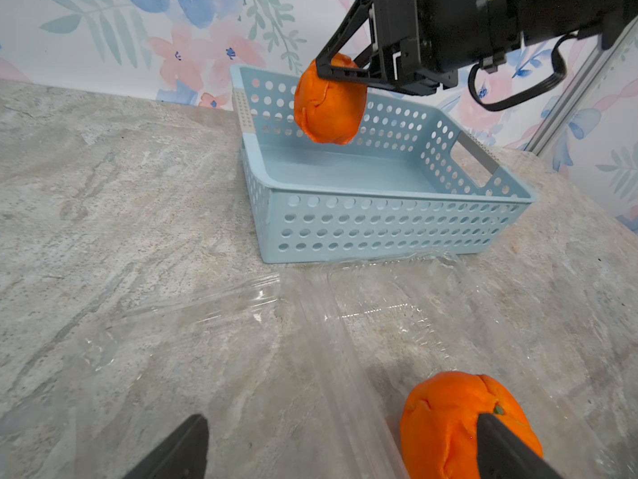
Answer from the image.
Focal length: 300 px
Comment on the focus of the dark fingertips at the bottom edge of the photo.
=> The dark fingertips at the bottom edge are blurry and out of focus.
What's the z-distance of the held orange at pixel (328, 105) from the camera, in inches? Roughly is fine. Tell me briefly.
=> I'd say 10 in.
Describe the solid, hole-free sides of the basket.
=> The basket's sides are not solid; they are perforated with rows of small holes.
Wider than 6.4 in? I mean the held orange at pixel (328, 105). (Y/N)
=> N
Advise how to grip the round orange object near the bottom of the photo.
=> Gently, from opposite sides
